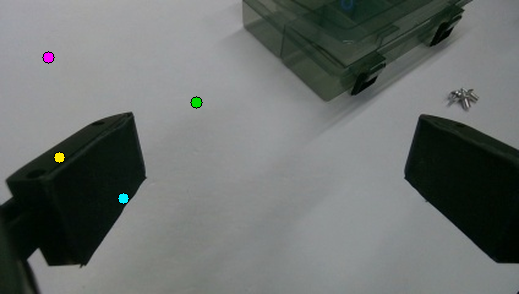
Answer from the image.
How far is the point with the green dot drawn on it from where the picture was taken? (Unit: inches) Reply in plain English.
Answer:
Seen from the camera, the point with the green dot drawn on it lies at a depth of 8.8 inches.
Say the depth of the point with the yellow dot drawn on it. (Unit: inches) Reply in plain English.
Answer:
The camera sees the point with the yellow dot drawn on it at a depth of 2.4 inches.
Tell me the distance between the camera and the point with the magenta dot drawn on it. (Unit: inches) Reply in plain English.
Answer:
The scene depth at the point with the magenta dot drawn on it is 9.5 inches.
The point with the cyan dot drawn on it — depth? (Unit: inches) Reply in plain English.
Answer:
The picture puts the point with the cyan dot drawn on it at a depth of 3.1 inches.
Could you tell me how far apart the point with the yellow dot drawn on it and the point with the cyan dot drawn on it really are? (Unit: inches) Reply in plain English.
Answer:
Measured in 3D, the distance from the point with the yellow dot drawn on it to the point with the cyan dot drawn on it is 0.9 inches.
